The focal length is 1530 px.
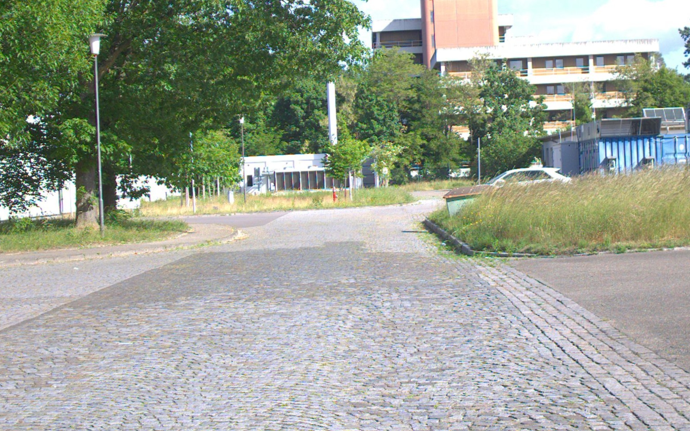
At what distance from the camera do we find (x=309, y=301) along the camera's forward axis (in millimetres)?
19216

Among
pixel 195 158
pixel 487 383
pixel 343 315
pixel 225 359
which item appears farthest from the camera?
pixel 195 158

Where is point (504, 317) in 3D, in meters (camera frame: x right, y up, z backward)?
(1.70, -1.08, -16.31)

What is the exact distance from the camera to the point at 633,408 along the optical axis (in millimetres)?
9954

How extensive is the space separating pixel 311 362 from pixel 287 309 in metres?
5.23

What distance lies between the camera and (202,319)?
16807 millimetres

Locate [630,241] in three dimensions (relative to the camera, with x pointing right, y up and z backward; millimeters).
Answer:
(5103, -464, -27313)

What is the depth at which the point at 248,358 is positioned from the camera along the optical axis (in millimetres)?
13100

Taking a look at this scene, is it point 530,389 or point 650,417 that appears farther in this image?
point 530,389

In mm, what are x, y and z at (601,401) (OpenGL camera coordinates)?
(1721, -1244, -10274)

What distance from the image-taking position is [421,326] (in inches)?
610

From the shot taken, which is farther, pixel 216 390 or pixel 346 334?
pixel 346 334

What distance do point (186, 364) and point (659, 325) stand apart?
483 cm

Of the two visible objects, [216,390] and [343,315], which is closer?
[216,390]

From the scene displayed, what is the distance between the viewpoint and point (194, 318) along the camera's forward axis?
16.8 m

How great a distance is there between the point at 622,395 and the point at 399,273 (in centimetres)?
1434

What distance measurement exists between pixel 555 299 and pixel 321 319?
361 centimetres

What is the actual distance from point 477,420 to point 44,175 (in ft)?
125

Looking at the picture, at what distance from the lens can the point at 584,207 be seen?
2870cm

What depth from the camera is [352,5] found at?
41388mm

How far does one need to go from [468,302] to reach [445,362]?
5.74m

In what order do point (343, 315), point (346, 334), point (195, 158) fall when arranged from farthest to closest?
point (195, 158) → point (343, 315) → point (346, 334)

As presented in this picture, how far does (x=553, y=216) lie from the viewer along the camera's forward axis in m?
29.2
